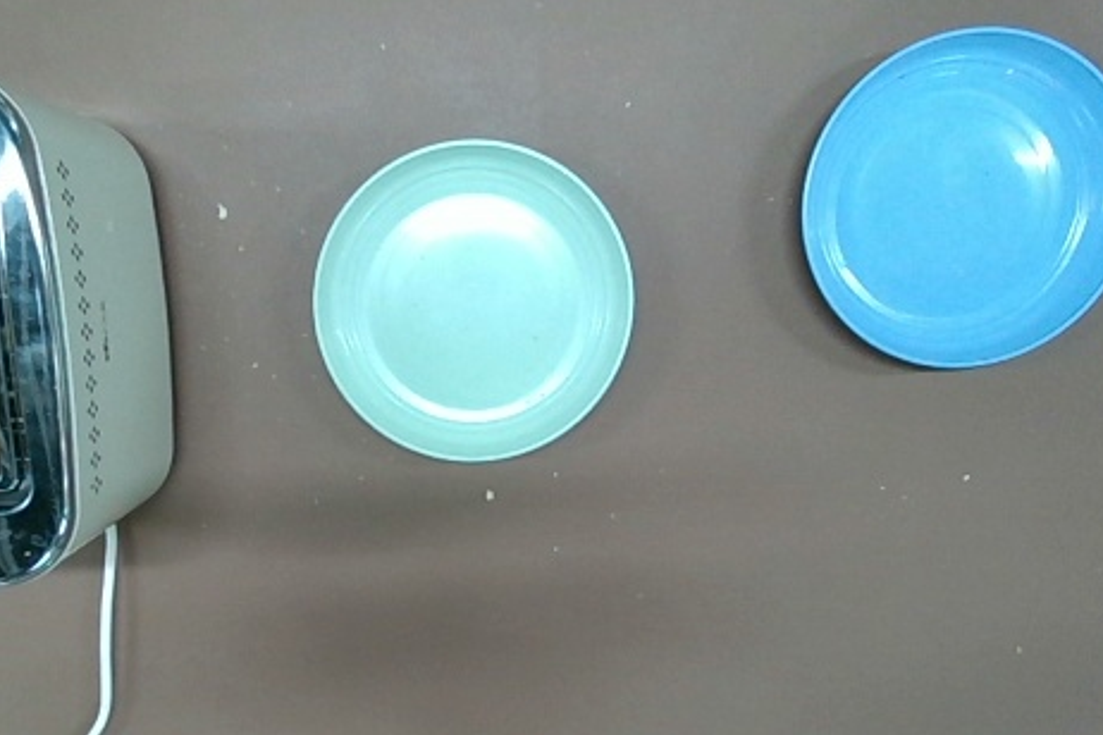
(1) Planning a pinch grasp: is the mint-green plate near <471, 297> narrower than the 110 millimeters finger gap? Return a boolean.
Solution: false
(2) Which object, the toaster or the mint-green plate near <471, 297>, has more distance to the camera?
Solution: mint-green plate
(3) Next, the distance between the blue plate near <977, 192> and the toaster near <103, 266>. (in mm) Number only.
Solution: 516
